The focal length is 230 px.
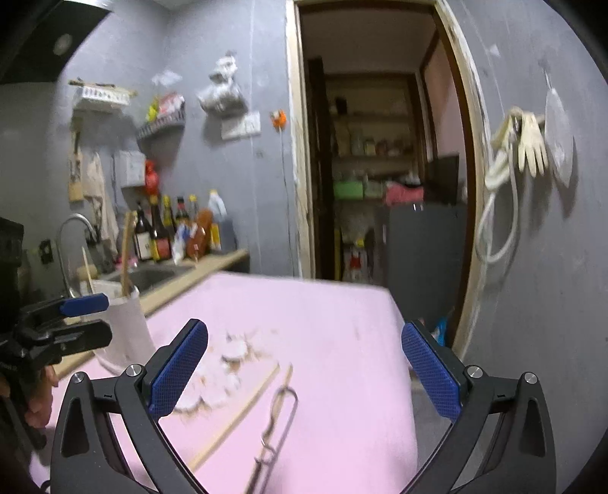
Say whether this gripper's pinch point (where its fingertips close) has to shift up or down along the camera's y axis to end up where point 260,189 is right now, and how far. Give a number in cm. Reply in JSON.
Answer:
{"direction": "up", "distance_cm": 27.6}

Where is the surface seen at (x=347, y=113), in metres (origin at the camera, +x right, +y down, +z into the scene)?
(0.405, -1.244, 1.781)

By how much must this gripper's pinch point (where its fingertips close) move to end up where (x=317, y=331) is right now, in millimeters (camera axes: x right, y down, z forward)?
(25, 90, 236)

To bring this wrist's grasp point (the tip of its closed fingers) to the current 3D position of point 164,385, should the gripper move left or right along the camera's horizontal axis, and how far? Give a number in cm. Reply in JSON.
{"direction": "left", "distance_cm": 4.9}

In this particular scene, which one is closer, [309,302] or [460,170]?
[309,302]

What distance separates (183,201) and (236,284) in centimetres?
56.9

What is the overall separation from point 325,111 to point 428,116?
86.7cm

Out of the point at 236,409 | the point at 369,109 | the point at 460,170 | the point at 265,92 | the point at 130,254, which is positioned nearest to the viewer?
the point at 236,409

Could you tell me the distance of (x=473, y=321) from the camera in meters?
0.763

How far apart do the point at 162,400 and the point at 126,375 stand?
0.016 metres

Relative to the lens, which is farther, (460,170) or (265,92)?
(460,170)

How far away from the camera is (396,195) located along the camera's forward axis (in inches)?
65.19

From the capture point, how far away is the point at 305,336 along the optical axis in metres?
0.355

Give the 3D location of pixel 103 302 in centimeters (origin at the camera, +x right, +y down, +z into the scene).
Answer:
(-20.0, 4.9, 16.9)

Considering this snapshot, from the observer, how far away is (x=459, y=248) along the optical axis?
1046mm

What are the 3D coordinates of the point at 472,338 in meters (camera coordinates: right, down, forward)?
(0.759, 0.376, 0.779)

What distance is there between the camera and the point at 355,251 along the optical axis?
1.837m

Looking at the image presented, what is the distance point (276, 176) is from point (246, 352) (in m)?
0.661

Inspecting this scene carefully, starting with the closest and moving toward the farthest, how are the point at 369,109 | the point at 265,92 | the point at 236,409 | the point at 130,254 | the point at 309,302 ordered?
the point at 236,409 → the point at 309,302 → the point at 265,92 → the point at 130,254 → the point at 369,109

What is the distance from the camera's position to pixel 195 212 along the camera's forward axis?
932mm

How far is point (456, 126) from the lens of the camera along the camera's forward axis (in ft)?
3.303

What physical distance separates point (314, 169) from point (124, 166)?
0.825m

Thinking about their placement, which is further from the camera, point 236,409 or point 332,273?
point 332,273

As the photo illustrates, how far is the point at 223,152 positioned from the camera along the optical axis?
83.7 cm

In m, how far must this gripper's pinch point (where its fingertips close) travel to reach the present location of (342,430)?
0.154

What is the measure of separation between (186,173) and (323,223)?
35.60 inches

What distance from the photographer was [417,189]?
1555 millimetres
